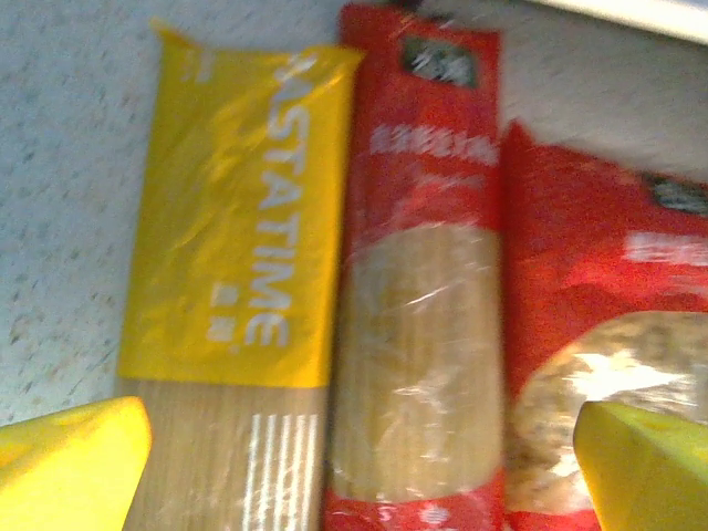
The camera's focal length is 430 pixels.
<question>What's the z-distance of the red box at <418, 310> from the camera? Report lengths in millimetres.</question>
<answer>178mm</answer>
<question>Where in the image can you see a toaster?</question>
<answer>I can't answer that: there isn't a toaster in the photo.</answer>
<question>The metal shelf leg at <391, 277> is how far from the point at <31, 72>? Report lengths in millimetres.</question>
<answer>I'd need a view that shows the metal shelf leg, and this one doesn't.</answer>
